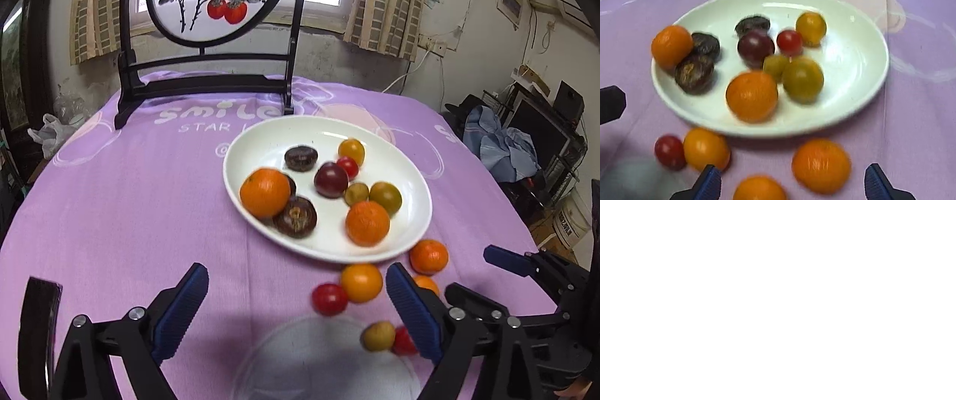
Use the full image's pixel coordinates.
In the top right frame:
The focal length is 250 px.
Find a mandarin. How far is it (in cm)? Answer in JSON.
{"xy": [821, 165], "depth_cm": 16.4}
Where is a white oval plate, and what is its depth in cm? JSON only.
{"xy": [856, 18], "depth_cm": 29.6}
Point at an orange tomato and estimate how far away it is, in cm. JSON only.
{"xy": [706, 148], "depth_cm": 17.5}
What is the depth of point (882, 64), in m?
0.233
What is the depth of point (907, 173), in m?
0.185
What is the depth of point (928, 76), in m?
0.256
